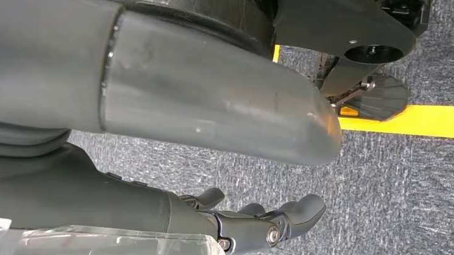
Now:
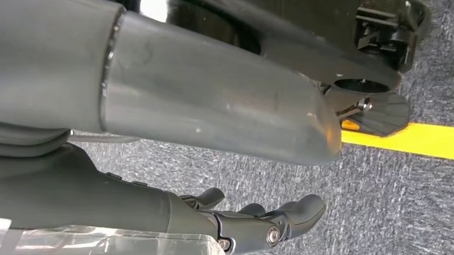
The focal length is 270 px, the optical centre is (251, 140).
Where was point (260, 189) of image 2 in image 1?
[261, 183]
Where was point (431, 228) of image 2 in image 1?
[436, 208]
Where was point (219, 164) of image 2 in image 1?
[217, 162]
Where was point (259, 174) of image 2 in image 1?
[259, 168]
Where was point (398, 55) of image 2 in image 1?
[411, 18]
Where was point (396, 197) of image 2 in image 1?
[399, 180]
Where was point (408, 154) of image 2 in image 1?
[409, 136]
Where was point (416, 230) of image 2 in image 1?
[422, 211]
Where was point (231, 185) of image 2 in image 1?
[231, 182]
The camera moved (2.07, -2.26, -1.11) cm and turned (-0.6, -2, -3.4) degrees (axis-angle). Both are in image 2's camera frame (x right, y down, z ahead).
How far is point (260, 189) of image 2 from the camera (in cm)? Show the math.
Same point in image 1: (261, 183)
Lens distortion: small
With the camera's turn undone = (261, 183) rotated by (0.6, 2, 3.4) degrees = (268, 181)
Parallax in x = 268 - 260 = 8 px, too small to triangulate
Estimated depth ≈ 73.9 cm
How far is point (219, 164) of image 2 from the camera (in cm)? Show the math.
Same point in image 1: (217, 162)
Lens distortion: small
With the camera's turn undone = (217, 162) rotated by (0.6, 2, 3.4) degrees = (225, 157)
Parallax in y = 157 - 164 = -7 px, too small to triangulate
Estimated depth ≈ 82.8 cm
